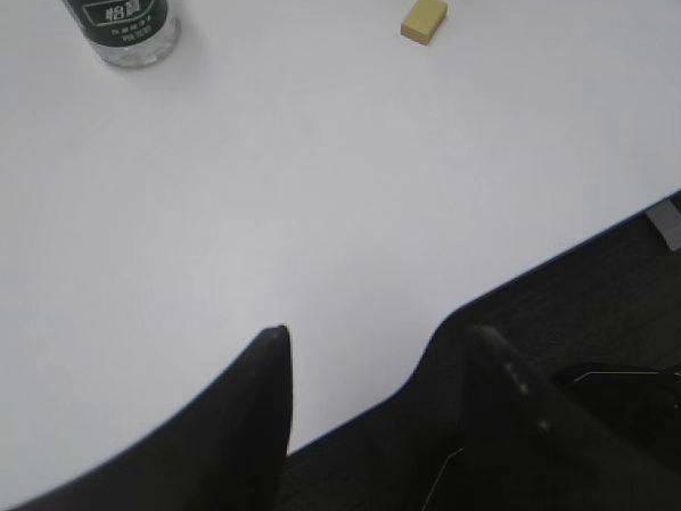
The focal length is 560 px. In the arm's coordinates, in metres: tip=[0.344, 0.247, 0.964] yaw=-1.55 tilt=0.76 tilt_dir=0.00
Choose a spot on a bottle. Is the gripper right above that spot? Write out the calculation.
Bottle: pixel (114, 9)
Going straight down, the gripper lands at: (363, 422)
Error right in the picture ≈ -0.146 m
Error up in the picture ≈ 0.220 m
Picture right, in the arm's axes = (cos(yaw), sin(yaw)) = (cos(-1.55), sin(-1.55)) = (0.021, -1.000)
Picture up, in the arm's axes = (-sin(yaw), cos(yaw)) = (1.000, 0.021)
Move = error right × picture right + error up × picture up = -0.146 × (0.021, -1.000) + 0.220 × (1.000, 0.021) = (0.217, 0.151) m
Goal = tip + move = (0.344, 0.247) + (0.217, 0.151) = (0.561, 0.398) m
Length of the move = √(0.217² + 0.151²) = 0.264 m
Lined up (within 0.02 m)? 0.264 ≥ 0.02, so no
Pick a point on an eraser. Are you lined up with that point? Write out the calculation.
Eraser: pixel (423, 16)
Going straight down, the gripper lands at: (363, 422)
Error right in the picture ≈ 0.038 m
Error up in the picture ≈ 0.261 m
Picture right, in the arm's axes = (cos(yaw), sin(yaw)) = (cos(-1.55), sin(-1.55)) = (0.021, -1.000)
Picture up, in the arm's axes = (-sin(yaw), cos(yaw)) = (1.000, 0.021)
Move = error right × picture right + error up × picture up = 0.038 × (0.021, -1.000) + 0.261 × (1.000, 0.021) = (0.262, -0.033) m
Goal = tip + move = (0.344, 0.247) + (0.262, -0.033) = (0.606, 0.214) m
Length of the move = √(0.262² + (-0.033)²) = 0.264 m
Lined up (within 0.02 m)? 0.264 ≥ 0.02, so no
